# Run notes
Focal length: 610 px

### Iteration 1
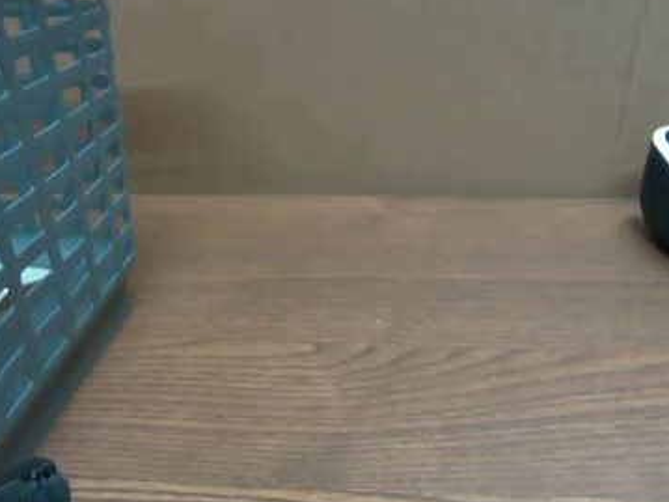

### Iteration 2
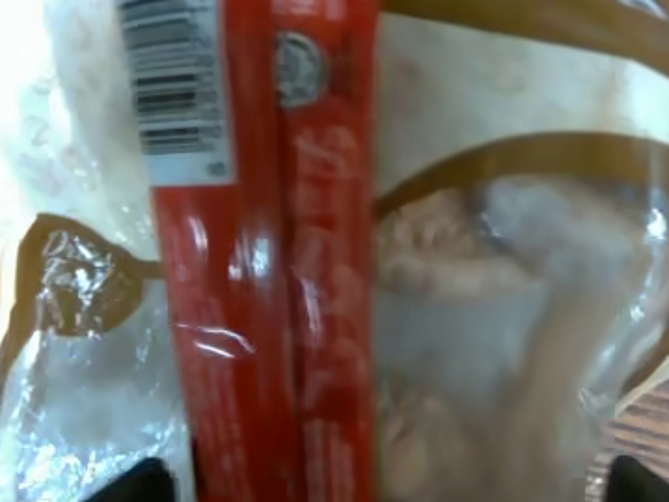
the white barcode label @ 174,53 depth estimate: 7.1cm.
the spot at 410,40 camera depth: 7.3cm.
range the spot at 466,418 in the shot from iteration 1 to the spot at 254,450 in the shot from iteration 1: 11.9cm.
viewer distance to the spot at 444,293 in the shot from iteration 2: 8.0cm.
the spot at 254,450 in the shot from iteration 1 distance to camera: 32.6cm.
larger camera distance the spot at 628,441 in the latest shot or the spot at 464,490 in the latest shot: The spot at 628,441 in the latest shot.
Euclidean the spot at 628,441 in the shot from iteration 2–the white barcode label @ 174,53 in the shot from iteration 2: 10.7cm.
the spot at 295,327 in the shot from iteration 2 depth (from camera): 7.6cm.
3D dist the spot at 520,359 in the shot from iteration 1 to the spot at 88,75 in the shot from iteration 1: 31.7cm.
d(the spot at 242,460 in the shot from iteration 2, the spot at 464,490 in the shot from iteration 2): 3.2cm.
